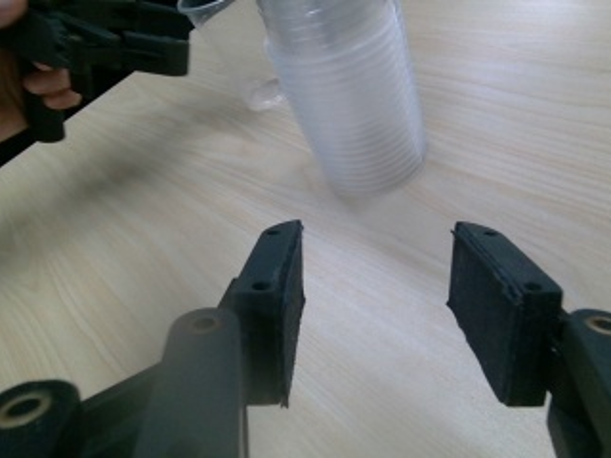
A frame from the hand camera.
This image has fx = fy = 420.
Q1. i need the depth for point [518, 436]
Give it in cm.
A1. It's about 14.7cm away.

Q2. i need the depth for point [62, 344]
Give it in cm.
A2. It's about 26.7cm away.

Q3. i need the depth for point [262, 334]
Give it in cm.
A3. It's about 7.5cm away.

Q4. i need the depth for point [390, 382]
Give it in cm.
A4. It's about 17.7cm away.

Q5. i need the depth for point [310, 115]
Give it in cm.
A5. It's about 22.0cm away.

